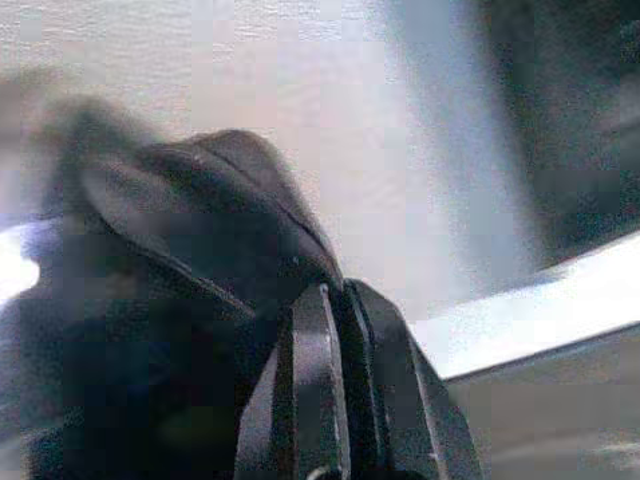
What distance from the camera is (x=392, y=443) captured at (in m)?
0.072

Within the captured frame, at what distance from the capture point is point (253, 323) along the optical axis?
0.114m

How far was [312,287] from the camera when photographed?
0.103 m

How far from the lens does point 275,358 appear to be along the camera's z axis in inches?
3.29

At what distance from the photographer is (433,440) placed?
7.3cm

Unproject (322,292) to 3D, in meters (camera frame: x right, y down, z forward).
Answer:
(0.000, 0.010, 0.100)

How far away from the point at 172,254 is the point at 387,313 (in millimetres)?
52

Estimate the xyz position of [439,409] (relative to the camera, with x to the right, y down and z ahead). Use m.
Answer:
(0.017, 0.024, 0.080)

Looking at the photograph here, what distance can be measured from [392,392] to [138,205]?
0.077 metres

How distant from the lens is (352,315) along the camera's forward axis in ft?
0.317

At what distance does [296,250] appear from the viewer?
108mm

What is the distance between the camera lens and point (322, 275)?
108mm

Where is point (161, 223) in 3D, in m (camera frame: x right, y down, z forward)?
(-0.037, -0.004, 0.123)

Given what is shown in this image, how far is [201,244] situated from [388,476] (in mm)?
66

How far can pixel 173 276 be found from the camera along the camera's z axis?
0.122 m
